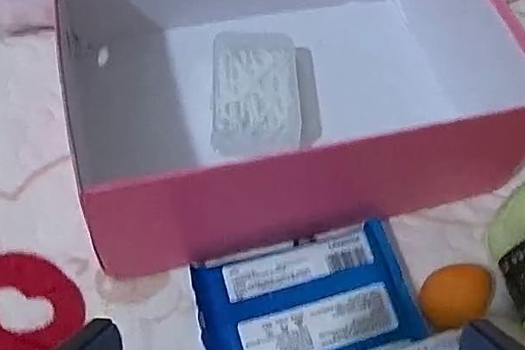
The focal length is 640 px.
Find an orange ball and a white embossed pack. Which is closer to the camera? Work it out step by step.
Orange ball: at (457, 294), depth ≈ 36.4 cm
White embossed pack: at (260, 93), depth ≈ 43.3 cm
Comparison: 36.4 < 43.3
Answer: orange ball
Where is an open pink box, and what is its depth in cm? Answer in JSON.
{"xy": [320, 200], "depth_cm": 36.6}
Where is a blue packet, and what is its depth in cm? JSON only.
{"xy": [307, 316], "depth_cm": 36.2}
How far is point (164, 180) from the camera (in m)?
0.299
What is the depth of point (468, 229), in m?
0.424
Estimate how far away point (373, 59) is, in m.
0.498
